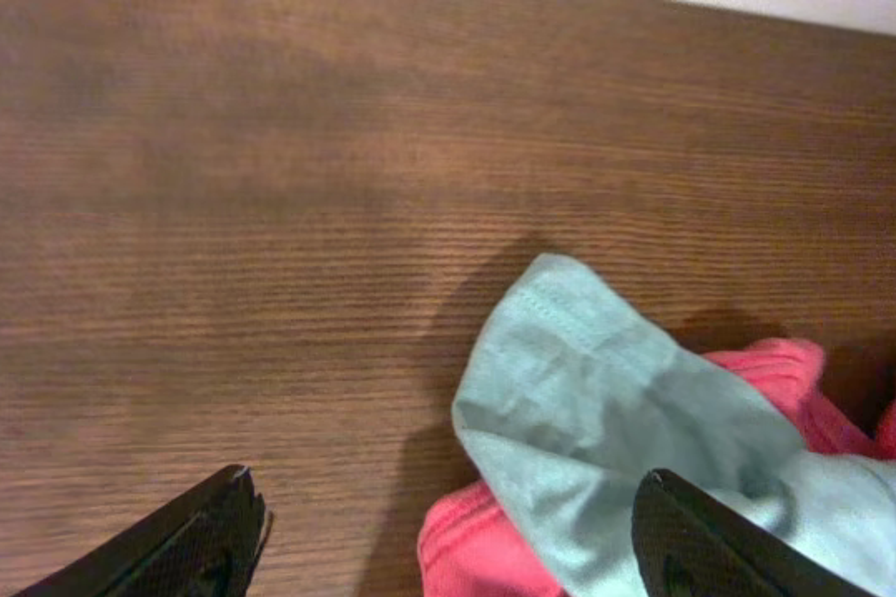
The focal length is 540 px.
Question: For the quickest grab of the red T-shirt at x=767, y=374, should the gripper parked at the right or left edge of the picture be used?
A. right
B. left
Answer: A.

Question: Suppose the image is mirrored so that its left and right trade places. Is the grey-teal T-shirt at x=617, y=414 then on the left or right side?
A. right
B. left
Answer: B.

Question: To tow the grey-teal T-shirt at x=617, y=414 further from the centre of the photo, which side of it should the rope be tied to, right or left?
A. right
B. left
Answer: A.

